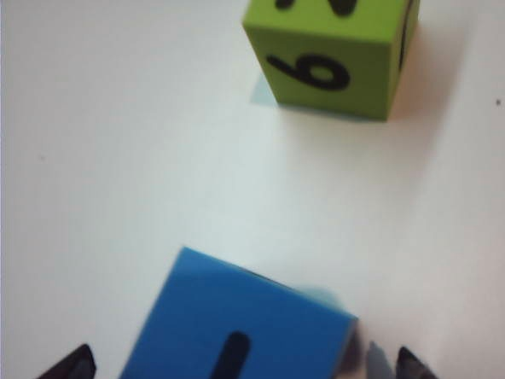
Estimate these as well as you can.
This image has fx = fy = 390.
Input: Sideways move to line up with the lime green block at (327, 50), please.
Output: Right: 24 mm.
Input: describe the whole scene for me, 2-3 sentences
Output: A blue block with a dark mark on top sits at the bottom of the view, between two dark gripper tips at the lower edge. A green block with a black curved digit on its side is near the top right. Both rest on a plain whitish surface with a few small specks.
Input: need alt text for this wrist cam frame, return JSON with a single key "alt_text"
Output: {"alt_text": "Close-up of two colored blocks with black markings on a pale surface, with dark gripper tips at the bottom edge"}
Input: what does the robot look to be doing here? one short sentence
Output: It looks to be lining up its gripper to pick up the blue block.
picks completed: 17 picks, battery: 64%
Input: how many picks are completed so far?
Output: 17 picks
